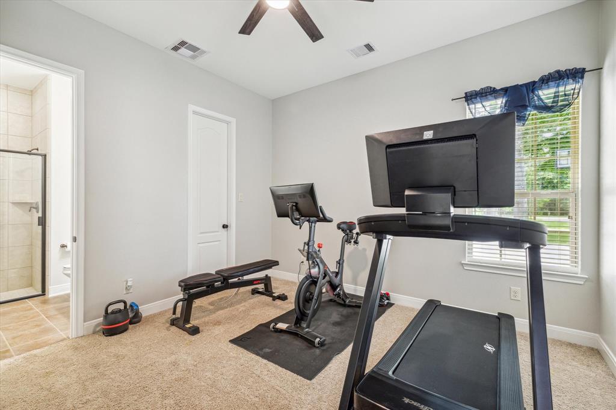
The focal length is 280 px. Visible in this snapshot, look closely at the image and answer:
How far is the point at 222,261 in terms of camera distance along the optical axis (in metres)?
3.97

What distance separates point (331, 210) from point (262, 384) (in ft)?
8.08

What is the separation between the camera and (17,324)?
2.83 meters

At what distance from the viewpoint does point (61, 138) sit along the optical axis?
3836mm

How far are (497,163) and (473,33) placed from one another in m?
2.71

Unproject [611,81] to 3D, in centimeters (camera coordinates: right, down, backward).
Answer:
(226, -92, -212)

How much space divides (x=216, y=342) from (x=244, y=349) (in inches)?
11.7

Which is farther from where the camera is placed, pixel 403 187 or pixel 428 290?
pixel 428 290

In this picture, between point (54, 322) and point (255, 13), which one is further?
point (54, 322)

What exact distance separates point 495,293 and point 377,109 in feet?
7.97

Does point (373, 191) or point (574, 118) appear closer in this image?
point (373, 191)

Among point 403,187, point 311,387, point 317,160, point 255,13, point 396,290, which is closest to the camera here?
point 403,187

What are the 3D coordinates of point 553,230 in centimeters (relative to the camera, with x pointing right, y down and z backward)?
(222, 23, -257)

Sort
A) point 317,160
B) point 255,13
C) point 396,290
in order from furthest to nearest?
point 317,160 → point 396,290 → point 255,13

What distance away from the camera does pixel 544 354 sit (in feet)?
3.21

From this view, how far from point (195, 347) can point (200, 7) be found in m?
2.93

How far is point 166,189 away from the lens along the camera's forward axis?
3.24 m

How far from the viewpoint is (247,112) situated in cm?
429

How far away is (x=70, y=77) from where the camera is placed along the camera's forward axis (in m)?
2.52

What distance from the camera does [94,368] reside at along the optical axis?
6.79 feet

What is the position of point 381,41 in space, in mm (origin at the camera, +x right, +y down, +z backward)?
(784, -1744, -3031)

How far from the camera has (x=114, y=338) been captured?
250cm

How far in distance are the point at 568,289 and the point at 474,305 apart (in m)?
0.77
